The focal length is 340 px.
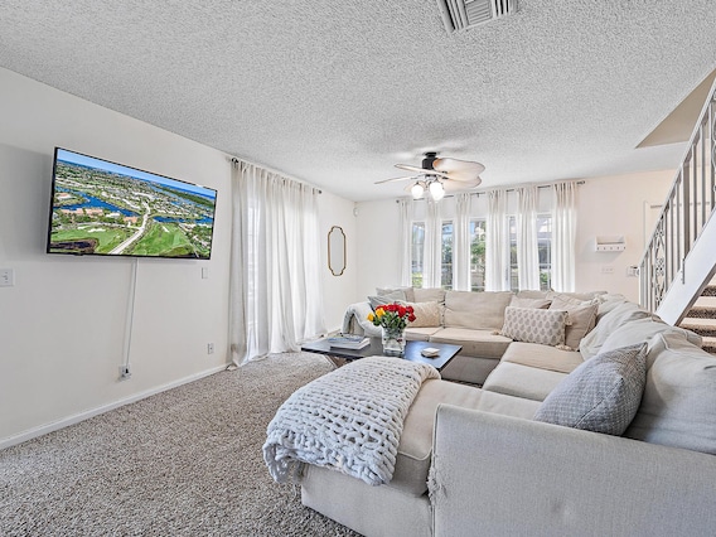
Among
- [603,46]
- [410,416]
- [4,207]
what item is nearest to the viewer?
[410,416]

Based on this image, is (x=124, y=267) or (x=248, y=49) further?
(x=124, y=267)

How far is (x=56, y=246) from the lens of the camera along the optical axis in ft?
7.73

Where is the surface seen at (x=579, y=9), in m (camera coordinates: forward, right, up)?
(1.57, 1.07, 1.25)

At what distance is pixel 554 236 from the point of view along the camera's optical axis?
4663mm

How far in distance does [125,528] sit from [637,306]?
3315 millimetres

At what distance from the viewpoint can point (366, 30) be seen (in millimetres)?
1775

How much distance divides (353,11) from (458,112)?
1327 millimetres

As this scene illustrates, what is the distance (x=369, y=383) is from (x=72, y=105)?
9.62 feet

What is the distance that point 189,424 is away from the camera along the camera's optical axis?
2477 mm

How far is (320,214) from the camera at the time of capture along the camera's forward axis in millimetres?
5421

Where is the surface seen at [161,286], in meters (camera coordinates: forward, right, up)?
(3.18, -1.79, -0.17)

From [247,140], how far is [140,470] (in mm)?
2785

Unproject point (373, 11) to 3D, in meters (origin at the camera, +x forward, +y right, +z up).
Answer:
(1.64, 0.08, 1.26)

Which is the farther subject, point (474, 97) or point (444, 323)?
point (444, 323)

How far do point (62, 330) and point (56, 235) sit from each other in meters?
0.70

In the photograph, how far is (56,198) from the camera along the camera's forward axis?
2.32 m

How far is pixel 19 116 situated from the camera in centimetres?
232

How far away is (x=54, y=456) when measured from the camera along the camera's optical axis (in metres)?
2.10

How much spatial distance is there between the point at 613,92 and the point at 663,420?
2330 mm

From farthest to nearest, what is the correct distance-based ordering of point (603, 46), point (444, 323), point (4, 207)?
point (444, 323)
point (4, 207)
point (603, 46)

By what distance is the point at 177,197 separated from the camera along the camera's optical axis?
3089 mm

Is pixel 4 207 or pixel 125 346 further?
pixel 125 346
